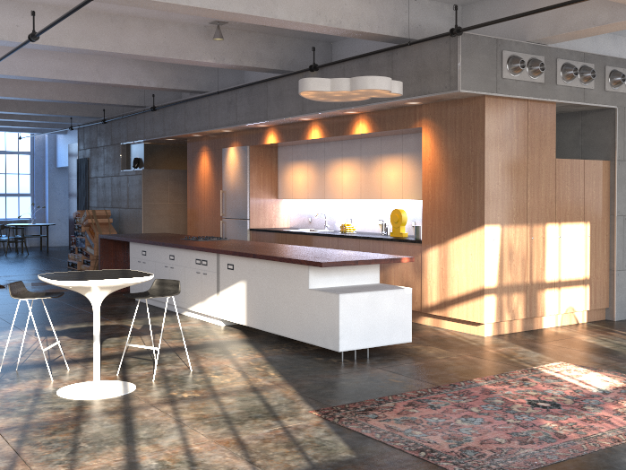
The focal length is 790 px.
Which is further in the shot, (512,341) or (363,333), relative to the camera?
(512,341)

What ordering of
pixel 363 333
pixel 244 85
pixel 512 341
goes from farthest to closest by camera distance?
1. pixel 244 85
2. pixel 512 341
3. pixel 363 333

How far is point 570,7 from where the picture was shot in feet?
27.5

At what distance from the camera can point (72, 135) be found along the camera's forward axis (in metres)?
23.9

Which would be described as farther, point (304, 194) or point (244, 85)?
point (304, 194)

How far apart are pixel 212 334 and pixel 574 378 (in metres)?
4.21

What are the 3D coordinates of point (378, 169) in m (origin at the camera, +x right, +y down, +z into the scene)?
(0.94, -0.93, 11.32)

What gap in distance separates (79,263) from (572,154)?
11076 millimetres

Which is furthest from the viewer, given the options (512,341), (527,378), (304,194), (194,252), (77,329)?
(304,194)

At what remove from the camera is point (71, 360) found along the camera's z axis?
309 inches

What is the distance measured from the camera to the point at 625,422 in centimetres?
549

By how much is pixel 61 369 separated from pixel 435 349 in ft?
12.0

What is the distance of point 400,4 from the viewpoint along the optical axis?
926cm

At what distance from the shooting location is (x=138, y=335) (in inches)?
360

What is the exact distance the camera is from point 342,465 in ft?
15.5

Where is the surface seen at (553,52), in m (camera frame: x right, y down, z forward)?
(2.82, -2.14, 9.17)

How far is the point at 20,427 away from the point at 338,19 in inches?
214

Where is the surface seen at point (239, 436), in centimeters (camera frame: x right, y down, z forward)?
(-48, 133, 532)

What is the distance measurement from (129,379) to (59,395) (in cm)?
68

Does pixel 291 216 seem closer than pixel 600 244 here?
No

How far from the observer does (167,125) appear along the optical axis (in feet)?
49.5

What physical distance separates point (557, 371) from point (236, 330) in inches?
155

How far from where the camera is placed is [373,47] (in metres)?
11.4
